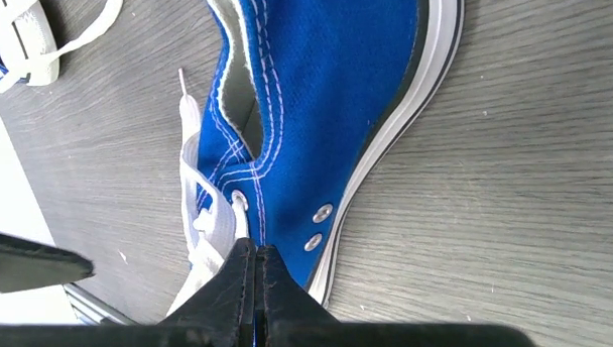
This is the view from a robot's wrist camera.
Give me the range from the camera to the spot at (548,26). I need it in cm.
12.9cm
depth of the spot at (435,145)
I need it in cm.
16.4cm
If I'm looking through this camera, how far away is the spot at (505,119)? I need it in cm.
14.4cm
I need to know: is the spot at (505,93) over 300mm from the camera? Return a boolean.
False
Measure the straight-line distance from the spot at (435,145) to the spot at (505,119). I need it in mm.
26mm
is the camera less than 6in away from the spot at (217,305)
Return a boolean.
True
